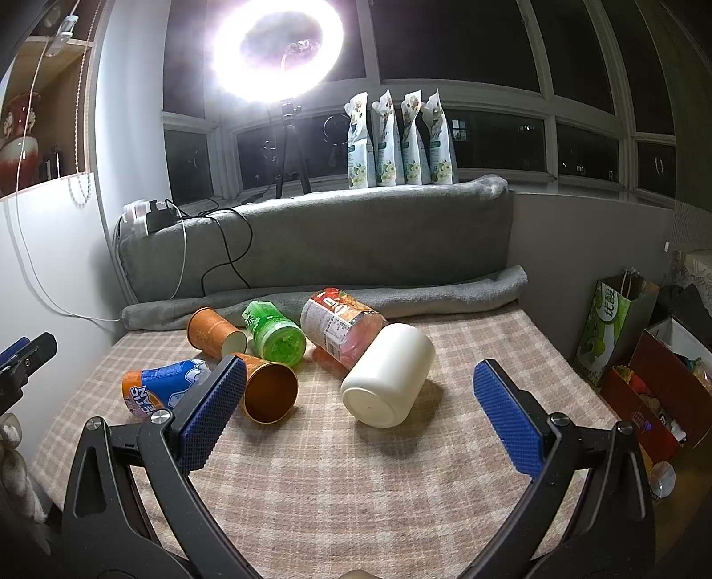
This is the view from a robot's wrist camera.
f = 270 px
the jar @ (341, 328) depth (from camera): 310 millimetres
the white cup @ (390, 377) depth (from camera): 234 millimetres
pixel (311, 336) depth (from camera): 349 millimetres
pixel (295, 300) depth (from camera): 445 millimetres
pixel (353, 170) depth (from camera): 581 millimetres
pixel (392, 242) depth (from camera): 451 millimetres
